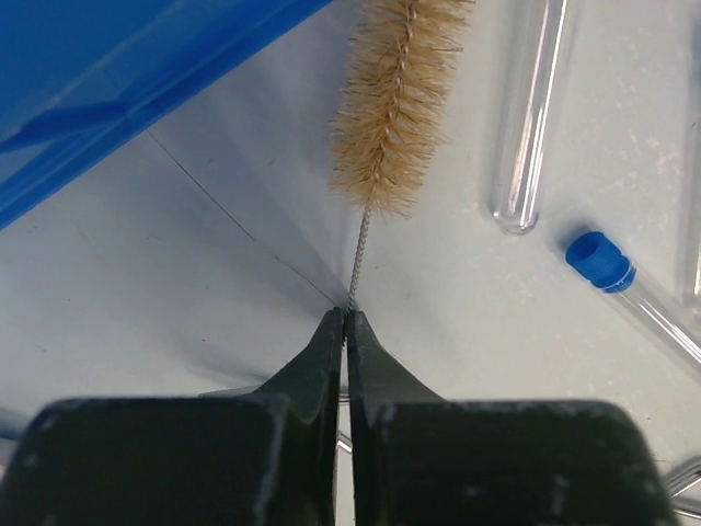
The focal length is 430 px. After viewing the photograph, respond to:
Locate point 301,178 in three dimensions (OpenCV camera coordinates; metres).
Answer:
(-0.016, -0.027, 0.130)

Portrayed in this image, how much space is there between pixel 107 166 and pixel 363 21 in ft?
0.29

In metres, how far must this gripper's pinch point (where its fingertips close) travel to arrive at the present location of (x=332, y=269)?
0.02

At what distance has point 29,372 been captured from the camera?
18.4cm

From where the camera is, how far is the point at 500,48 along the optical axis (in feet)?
0.35

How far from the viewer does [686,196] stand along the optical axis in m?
0.12

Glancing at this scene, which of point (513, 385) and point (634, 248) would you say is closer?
point (634, 248)

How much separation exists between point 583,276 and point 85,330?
18.4cm

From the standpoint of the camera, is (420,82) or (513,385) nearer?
(420,82)

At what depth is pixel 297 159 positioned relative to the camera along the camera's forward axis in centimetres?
12.8

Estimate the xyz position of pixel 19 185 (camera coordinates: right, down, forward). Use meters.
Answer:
(-0.108, -0.026, 0.136)

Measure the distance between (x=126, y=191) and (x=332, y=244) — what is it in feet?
0.23

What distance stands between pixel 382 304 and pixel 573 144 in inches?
2.98

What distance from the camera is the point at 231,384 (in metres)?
0.17

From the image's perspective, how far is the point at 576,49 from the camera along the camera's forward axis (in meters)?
0.11

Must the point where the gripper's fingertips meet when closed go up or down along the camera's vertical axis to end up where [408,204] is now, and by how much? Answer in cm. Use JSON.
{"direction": "up", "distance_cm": 3.7}

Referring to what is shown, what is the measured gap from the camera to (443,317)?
0.15 meters

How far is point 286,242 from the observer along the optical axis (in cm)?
14.1

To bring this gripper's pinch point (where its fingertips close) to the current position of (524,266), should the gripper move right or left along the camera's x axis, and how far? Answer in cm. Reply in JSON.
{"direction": "right", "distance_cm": 5.6}

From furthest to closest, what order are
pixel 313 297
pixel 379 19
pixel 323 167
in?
1. pixel 313 297
2. pixel 323 167
3. pixel 379 19

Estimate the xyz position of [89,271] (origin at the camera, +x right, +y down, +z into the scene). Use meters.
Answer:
(-0.097, 0.002, 0.155)

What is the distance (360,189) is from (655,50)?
8.1cm

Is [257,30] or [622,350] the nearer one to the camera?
[257,30]

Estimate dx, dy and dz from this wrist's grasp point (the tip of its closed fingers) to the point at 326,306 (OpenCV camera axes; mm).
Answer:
(-8, -4, 2)

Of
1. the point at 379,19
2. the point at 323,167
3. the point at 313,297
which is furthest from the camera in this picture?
the point at 313,297

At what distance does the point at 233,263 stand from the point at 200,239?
13mm

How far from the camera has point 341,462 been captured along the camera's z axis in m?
0.08
